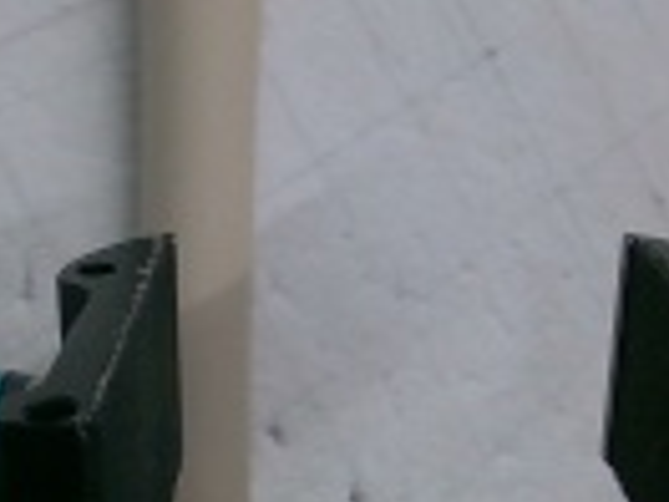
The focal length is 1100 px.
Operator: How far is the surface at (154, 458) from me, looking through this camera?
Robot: 3.4 inches
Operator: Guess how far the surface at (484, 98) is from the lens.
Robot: 6.6 inches
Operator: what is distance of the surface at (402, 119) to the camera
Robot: 6.2 inches
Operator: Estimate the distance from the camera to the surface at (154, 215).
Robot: 5.2 inches
